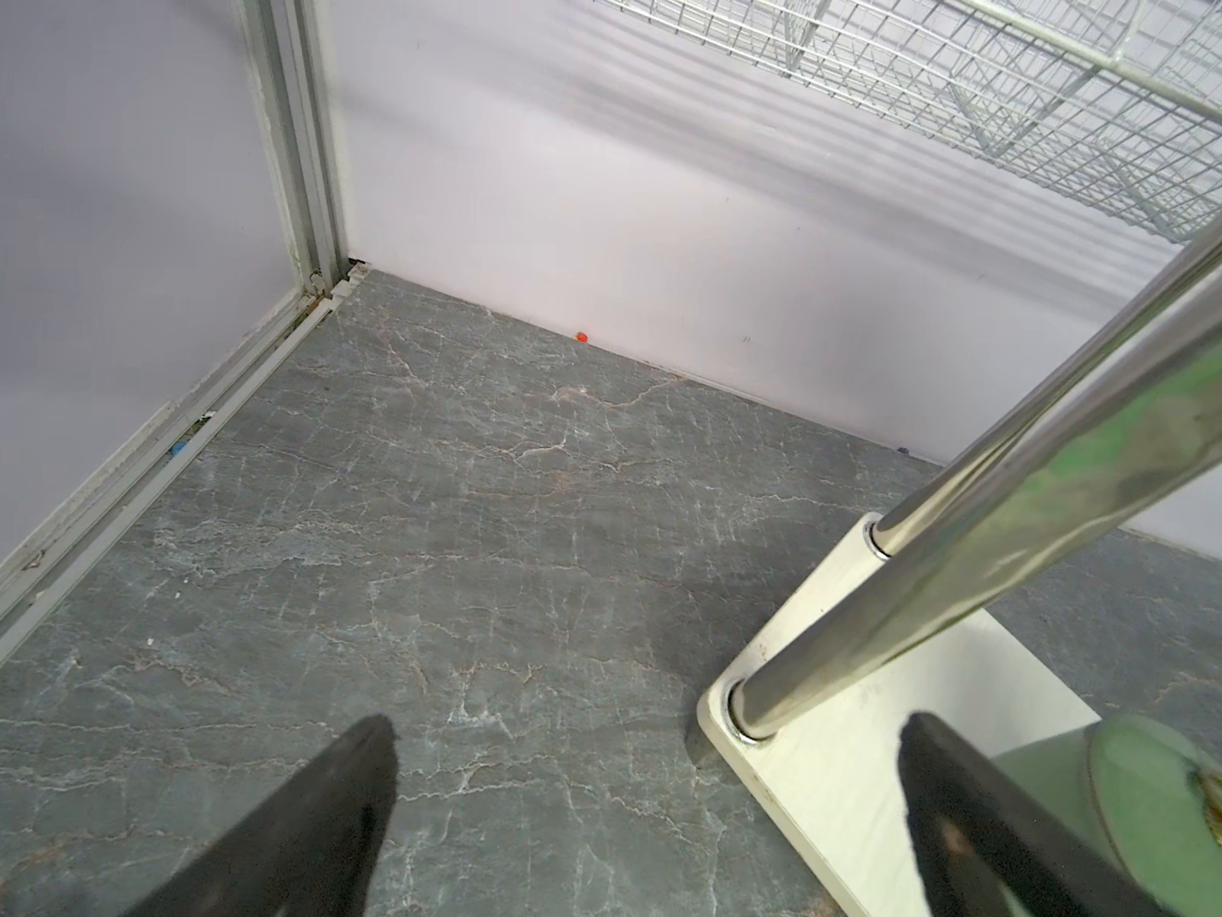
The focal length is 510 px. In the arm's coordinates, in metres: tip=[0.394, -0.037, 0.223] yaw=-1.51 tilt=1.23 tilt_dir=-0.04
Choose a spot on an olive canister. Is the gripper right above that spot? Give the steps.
Olive canister: at (1167, 802)
Going straight down, the gripper lands at: (509, 876)
Gap right in the picture ~ 0.214 m
Gap up in the picture ~ 0.011 m
Picture right, in the arm's axes = (cos(yaw), sin(yaw)) = (cos(-1.51), sin(-1.51)) = (0.061, -0.998)
Picture up, in the arm's axes = (-sin(yaw), cos(yaw)) = (0.998, 0.061)
Move = gap right * picture right + gap up * picture up = 0.214 * (0.061, -0.998) + 0.011 * (0.998, 0.061) = (0.024, -0.213) m
Target = tip + move = (0.394, -0.037) + (0.024, -0.213) = (0.418, -0.250) m
Length of the move = sqrt(0.024**2 + (-0.213)**2) = 0.214 m
Lined up (within 0.02 m)? 0.214 >= 0.02, so no
